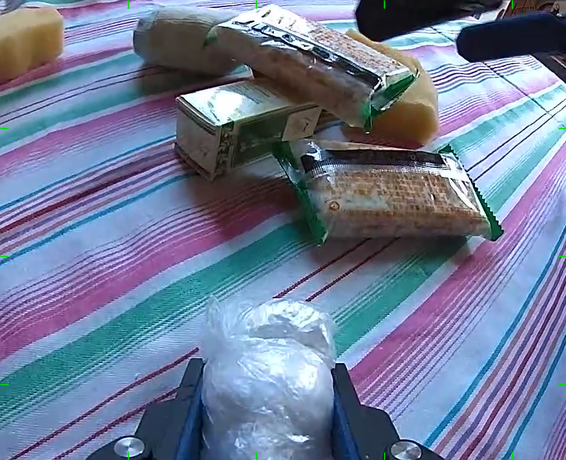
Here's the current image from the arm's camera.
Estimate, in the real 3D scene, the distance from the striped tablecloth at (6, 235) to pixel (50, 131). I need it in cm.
7 cm
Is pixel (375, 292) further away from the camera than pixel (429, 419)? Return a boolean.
true
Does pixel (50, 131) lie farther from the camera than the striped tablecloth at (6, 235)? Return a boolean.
true
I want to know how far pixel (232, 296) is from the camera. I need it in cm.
15 cm
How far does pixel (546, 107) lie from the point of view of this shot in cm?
40 cm
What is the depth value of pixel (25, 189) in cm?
16 cm
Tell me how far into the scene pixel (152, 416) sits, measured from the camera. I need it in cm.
8 cm
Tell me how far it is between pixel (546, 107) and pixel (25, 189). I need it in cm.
52 cm
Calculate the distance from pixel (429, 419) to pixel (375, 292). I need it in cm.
6 cm
